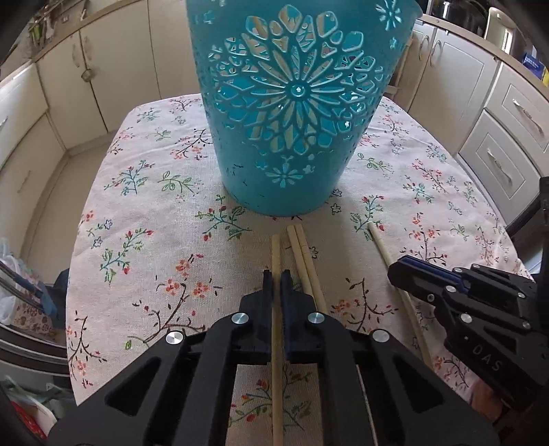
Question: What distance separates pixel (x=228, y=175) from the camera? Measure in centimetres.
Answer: 14.3 centimetres.

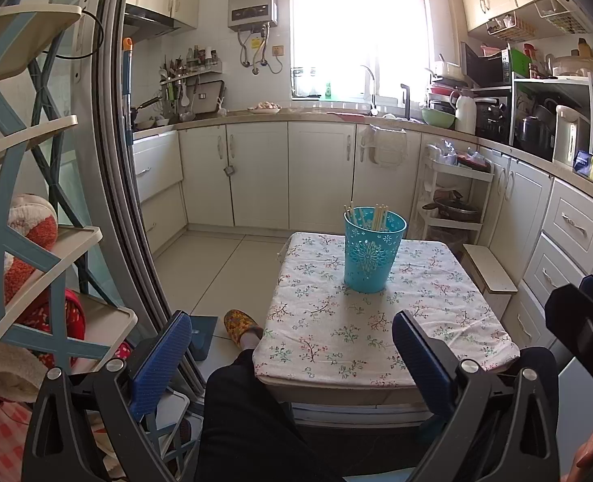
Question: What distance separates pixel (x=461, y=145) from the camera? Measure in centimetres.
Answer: 111.6 centimetres.

